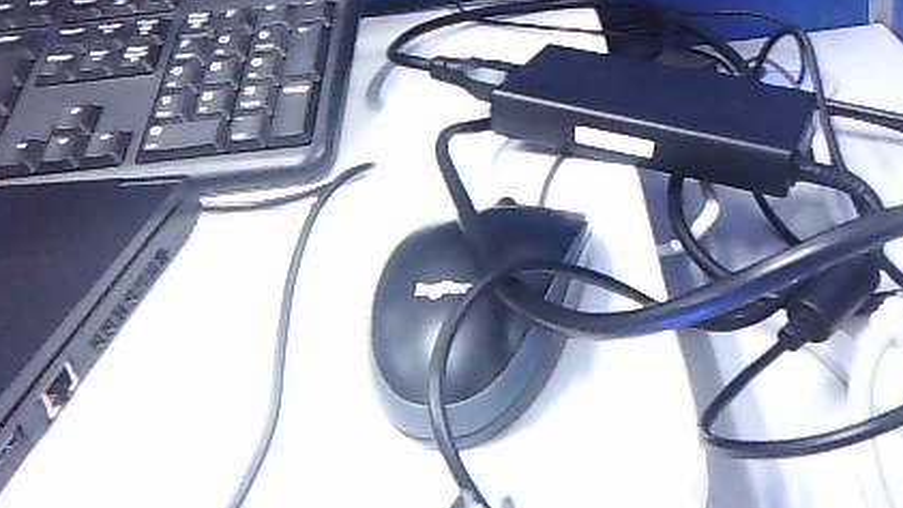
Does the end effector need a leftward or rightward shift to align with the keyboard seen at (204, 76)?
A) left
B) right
A)
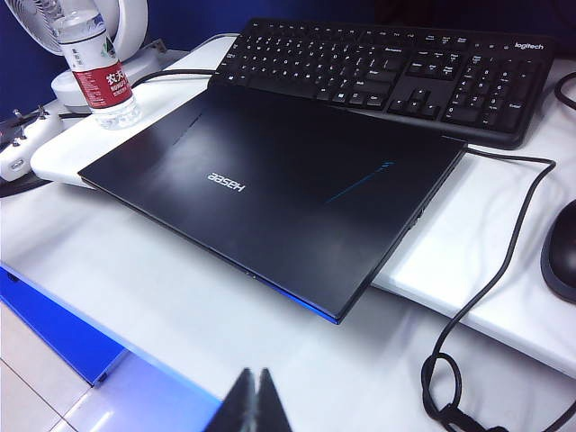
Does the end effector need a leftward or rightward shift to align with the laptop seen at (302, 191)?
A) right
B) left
A)
